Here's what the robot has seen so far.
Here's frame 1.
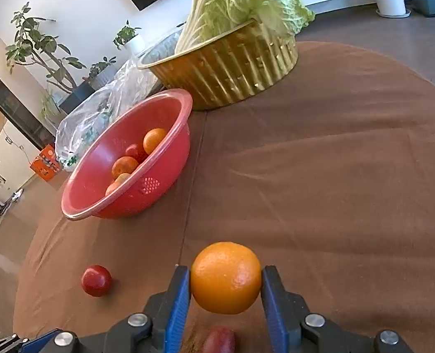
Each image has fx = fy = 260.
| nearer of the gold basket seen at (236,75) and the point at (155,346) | point at (155,346) |
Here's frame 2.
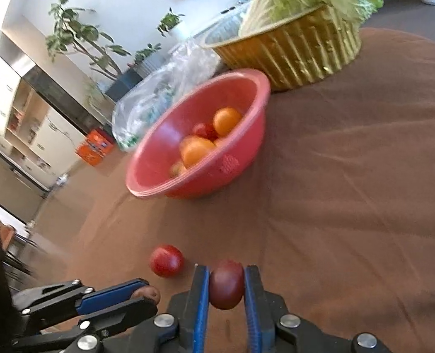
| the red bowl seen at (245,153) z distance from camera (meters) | 0.24 |
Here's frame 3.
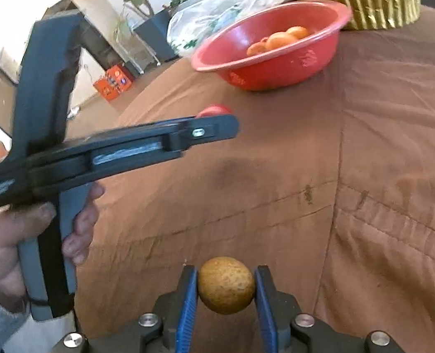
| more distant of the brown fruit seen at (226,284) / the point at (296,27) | point at (296,27) |
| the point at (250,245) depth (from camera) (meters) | 0.16 |
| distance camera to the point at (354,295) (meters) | 0.11 |
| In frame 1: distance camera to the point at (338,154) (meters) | 0.18 |
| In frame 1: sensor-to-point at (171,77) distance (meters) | 0.30 |
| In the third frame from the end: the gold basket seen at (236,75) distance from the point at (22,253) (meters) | 2.68 |
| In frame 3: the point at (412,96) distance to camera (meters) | 0.16 |
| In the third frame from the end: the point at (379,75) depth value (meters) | 0.22 |
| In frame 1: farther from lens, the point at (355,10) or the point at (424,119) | point at (355,10) |
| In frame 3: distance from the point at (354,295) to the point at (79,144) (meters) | 0.16 |
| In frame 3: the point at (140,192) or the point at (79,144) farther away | point at (140,192) |
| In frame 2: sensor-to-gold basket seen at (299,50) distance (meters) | 0.26 |
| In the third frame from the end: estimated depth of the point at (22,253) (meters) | 1.89 |
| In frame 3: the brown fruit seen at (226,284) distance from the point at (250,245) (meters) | 0.05 |
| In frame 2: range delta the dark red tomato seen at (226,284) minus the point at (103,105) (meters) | -2.58 |
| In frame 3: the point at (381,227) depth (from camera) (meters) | 0.12 |
